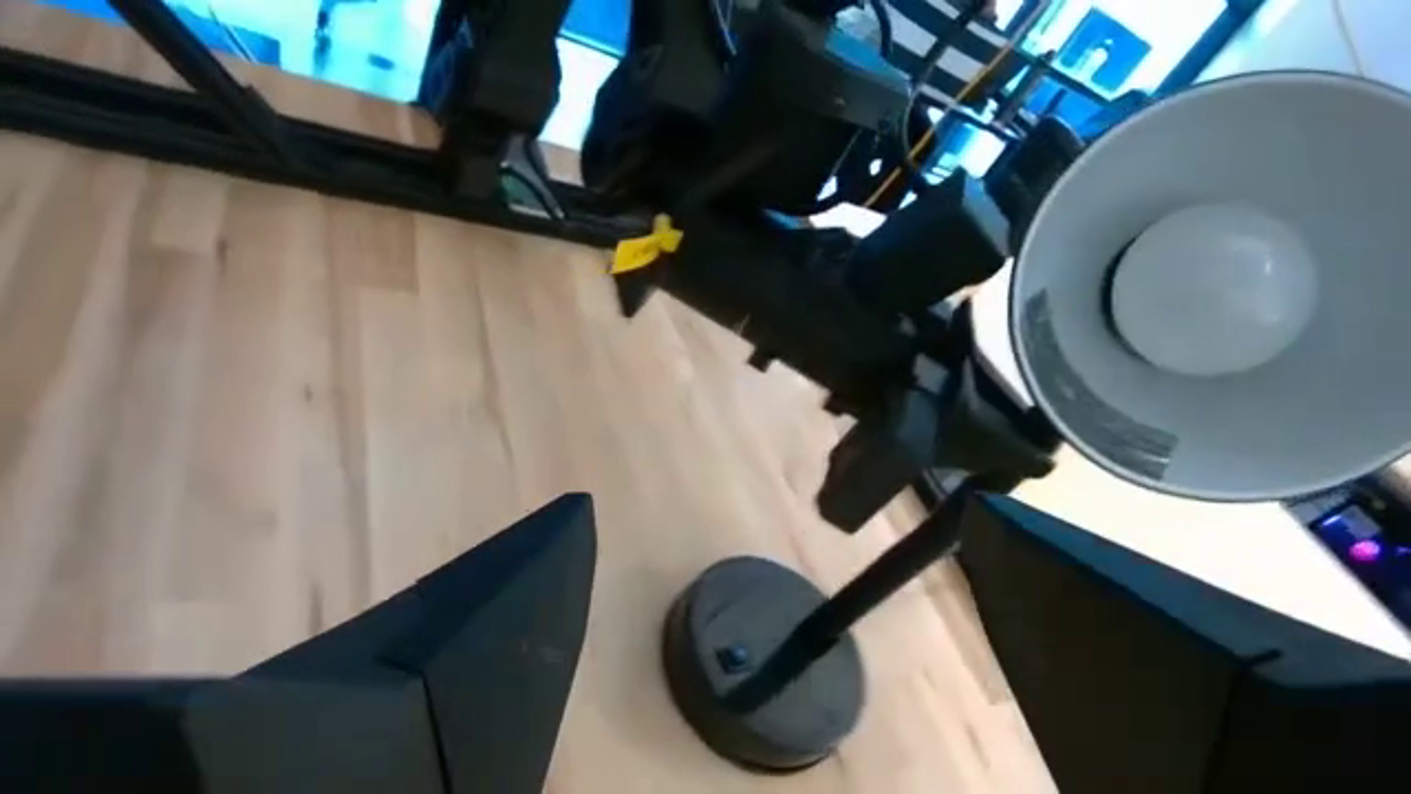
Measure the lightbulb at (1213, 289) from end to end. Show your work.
Actual size ≈ 5.9 cm
Opposite edges: (1213, 204), (1213, 373)
Size in the image = 373 - 204 = 169 px
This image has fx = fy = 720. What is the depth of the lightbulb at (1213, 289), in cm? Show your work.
Distance from the camera = focal length · actual size / size in the image = 720 · 5.9 / 169 = 25.1 cm
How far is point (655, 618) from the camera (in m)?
0.43
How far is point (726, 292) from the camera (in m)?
0.30
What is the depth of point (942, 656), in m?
0.52
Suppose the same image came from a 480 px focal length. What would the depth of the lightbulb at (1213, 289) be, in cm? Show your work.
Distance from the camera = focal length · actual size / size in the image = 480 · 5.9 / 169 = 16.8 cm
